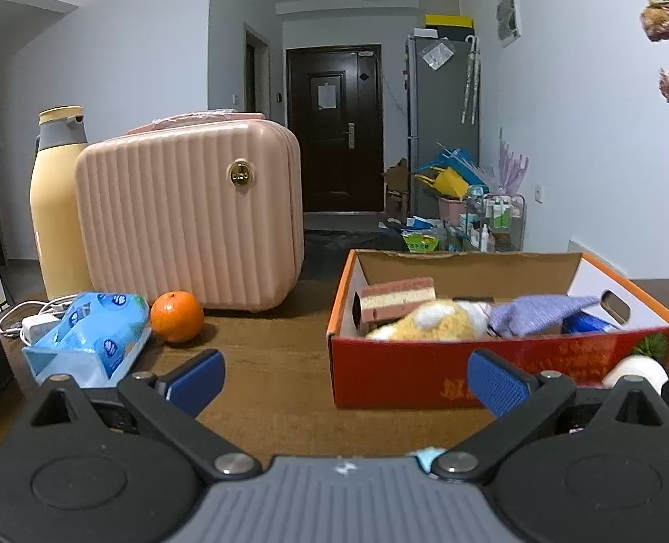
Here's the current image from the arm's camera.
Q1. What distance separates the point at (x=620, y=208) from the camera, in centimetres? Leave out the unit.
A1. 97.0

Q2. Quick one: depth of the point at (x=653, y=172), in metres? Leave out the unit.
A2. 0.773

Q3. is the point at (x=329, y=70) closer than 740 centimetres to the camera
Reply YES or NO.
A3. YES

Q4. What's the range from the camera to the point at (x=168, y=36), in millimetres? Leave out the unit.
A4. 2237

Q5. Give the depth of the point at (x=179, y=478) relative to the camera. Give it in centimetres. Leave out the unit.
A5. 5.4

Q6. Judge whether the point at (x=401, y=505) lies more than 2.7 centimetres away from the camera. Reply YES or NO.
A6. YES

